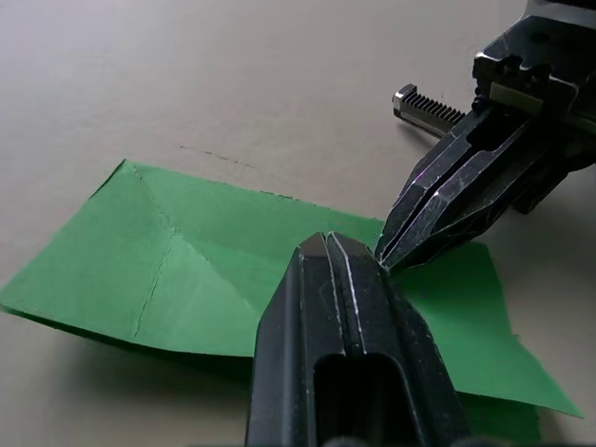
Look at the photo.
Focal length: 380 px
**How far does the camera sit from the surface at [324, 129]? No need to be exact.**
172 mm

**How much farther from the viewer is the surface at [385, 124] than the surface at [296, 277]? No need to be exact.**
115 mm

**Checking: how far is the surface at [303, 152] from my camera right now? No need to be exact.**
158 mm

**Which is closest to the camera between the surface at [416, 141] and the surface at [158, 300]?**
the surface at [158, 300]

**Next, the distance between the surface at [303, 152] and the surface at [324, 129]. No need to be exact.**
21 mm

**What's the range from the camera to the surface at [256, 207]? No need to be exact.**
129 mm

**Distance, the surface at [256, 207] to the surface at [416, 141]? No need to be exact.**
96 mm

